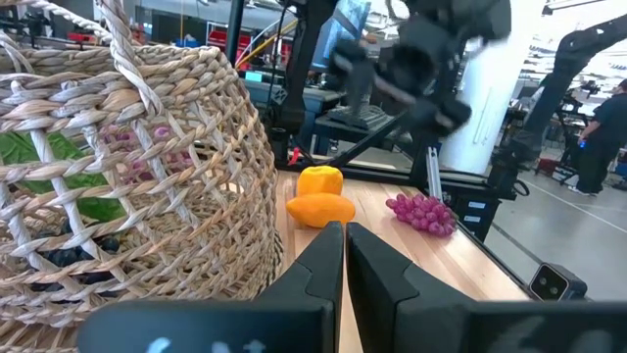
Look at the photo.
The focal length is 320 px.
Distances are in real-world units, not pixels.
Prompt: need distance the spot at pixel (471,262) to the spot at pixel (386,259)
Roughly is fine. Don't use digits.
Response: Three hundred ninety millimetres

Prompt: depth of the spot at pixel (371,339)
Roughly is fine. Don't use digits.
Response: Seventy-four millimetres

Prompt: Tell me whether the spot at pixel (471,262) is closer to the camera than the spot at pixel (386,259). (yes/no)
Response: No

Prompt: Depth estimate for the spot at pixel (322,289), please. Roughly is fine. Don't use digits.
Response: Sixty-one millimetres

Prompt: distance from camera to the spot at pixel (333,258)? Roughly is fine. Don't use digits.
Response: Seventy-six millimetres

Prompt: Need the closer of the spot at pixel (591,333) and the spot at pixel (334,262) to the camera.
Response: The spot at pixel (591,333)

